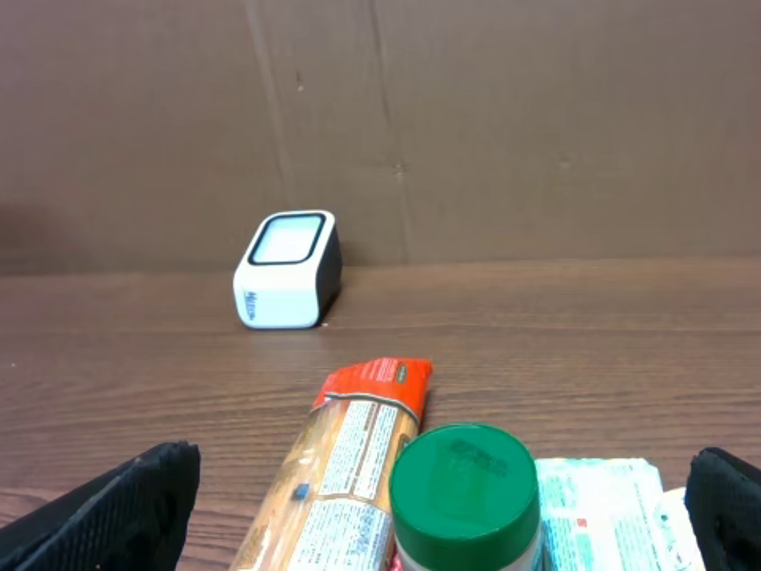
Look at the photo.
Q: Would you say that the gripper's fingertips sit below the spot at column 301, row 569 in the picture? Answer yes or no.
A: No.
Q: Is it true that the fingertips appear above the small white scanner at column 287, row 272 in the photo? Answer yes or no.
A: No.
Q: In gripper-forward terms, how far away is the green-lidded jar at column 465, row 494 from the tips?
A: Looks like 8.6 cm.
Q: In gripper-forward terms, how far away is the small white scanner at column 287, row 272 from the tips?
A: Looks like 39.7 cm.
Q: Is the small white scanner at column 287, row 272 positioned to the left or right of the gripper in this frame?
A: Easy: left.
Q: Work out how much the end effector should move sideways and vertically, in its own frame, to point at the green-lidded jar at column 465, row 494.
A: To center the green-lidded jar at column 465, row 494 on the tool axis, the gripper moves 0.8 cm right and 9.7 cm down.
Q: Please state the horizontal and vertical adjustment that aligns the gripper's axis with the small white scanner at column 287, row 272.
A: It's 15.9 cm left and 13.1 cm down in the gripper's frame.
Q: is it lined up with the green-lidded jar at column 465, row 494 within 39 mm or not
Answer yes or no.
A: no
